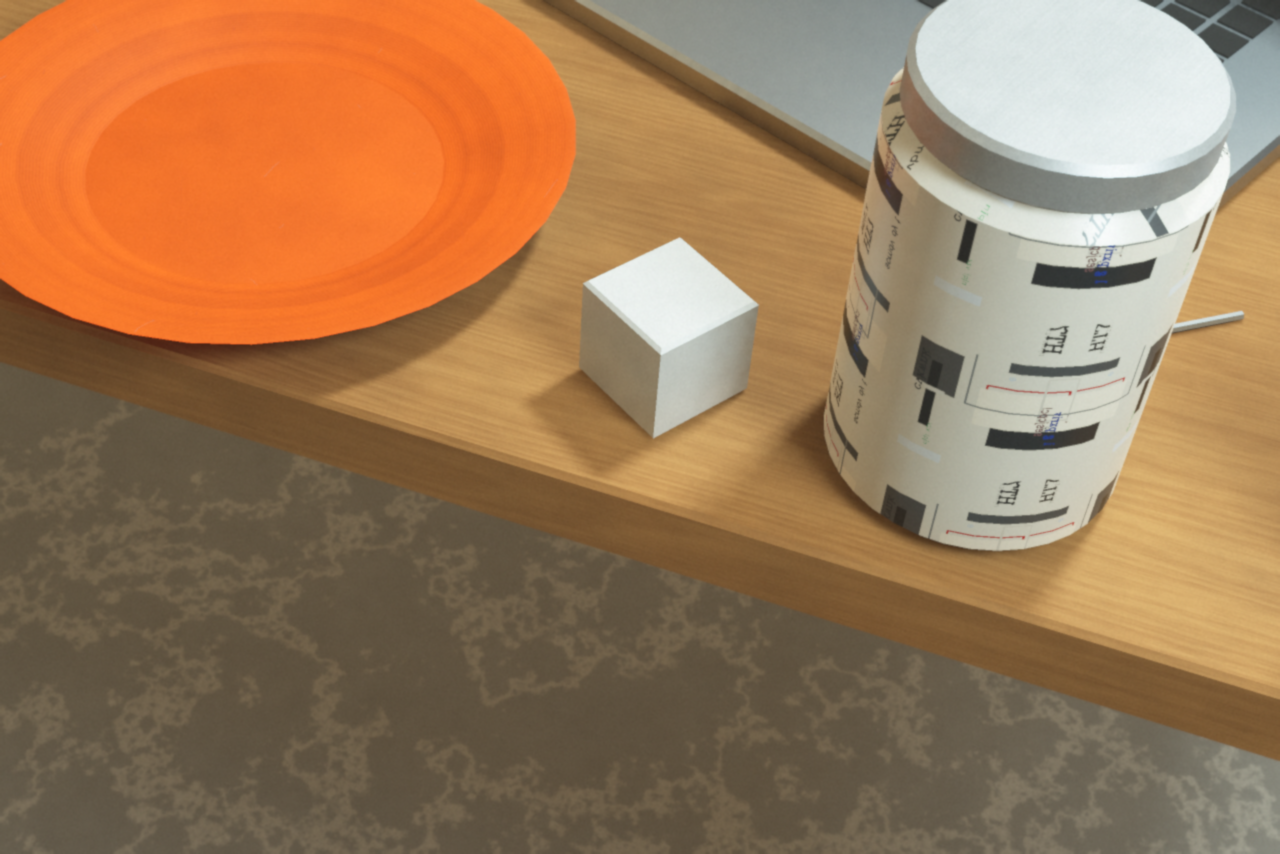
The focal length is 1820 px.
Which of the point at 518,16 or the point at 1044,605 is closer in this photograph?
the point at 1044,605

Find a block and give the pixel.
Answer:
[666,336]

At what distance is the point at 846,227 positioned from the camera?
62.9 cm

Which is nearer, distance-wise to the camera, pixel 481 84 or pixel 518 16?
pixel 481 84

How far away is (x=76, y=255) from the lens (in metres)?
0.581

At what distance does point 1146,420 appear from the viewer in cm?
57.2

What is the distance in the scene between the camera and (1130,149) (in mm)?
435

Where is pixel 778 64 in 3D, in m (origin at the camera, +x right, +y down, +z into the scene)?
(0.051, -0.134, 0.673)

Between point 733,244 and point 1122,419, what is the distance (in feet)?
0.549

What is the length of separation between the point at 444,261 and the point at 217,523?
1153 millimetres

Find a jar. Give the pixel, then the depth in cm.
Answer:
[1022,262], 44.7 cm

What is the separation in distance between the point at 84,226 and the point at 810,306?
239 millimetres

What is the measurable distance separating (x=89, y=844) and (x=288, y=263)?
3.238 feet

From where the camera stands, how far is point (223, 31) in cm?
67.1

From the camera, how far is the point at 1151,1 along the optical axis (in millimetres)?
715

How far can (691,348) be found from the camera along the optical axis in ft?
1.757

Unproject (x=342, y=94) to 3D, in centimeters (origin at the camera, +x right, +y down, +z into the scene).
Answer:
(-10.7, -12.0, 65.8)

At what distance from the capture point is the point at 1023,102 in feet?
1.462

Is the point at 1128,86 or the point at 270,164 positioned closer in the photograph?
the point at 1128,86
